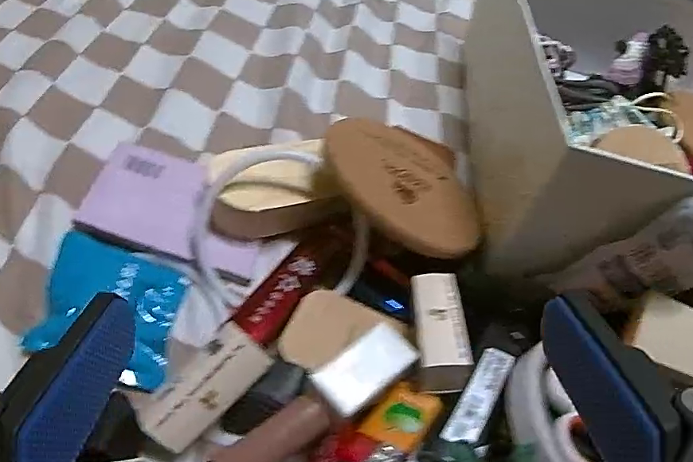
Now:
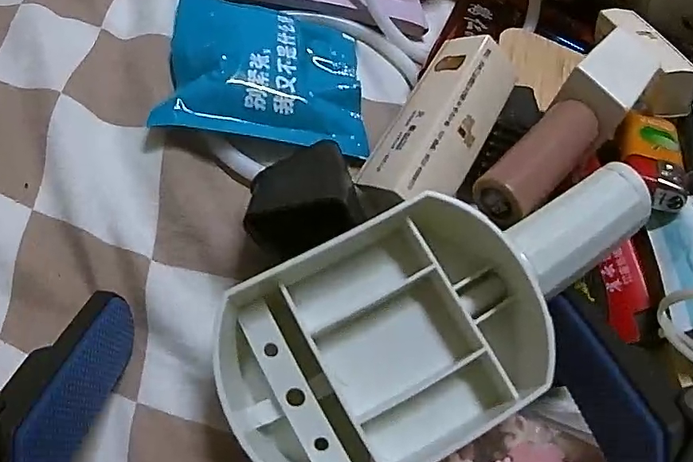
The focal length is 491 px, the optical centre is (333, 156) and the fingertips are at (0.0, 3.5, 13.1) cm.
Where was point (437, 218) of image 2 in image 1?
out of view
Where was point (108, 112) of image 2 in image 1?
[6, 317]
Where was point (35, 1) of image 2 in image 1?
out of view
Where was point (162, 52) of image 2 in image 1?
[43, 282]
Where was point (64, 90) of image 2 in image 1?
out of view
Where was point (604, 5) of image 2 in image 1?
[424, 269]
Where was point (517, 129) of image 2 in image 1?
[269, 402]
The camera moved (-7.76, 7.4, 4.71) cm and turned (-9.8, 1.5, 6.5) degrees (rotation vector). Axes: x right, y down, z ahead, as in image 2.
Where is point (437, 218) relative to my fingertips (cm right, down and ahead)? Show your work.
Same point in image 1: out of view, so can't triangulate
Estimated depth: about 9.8 cm
Right of the camera = (x - centre x) * depth / focal length = (437 - 333) * 9.8 / 491 = 2.1 cm
Down from the camera = (y - centre y) * depth / focal length = (218 - 156) * 9.8 / 491 = 1.2 cm
Offset = (right, down, depth) - fingertips = (2.1, 1.2, 9.8) - (0.0, 3.5, 13.1) = (2.1, -2.3, -3.3) cm
Would closing now pinch that exact spot? no
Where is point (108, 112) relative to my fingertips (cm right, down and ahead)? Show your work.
Same point in image 1: (6, 317)
Lens distortion: too large to triangulate
Estimated depth: about 13.6 cm
Right of the camera: about -6.8 cm
Down from the camera: about -1.3 cm
Offset = (right, down, depth) - fingertips = (-6.8, -1.3, 13.6) - (0.0, 3.5, 13.1) = (-6.8, -4.8, 0.5) cm
Would closing now pinch that exact spot? no
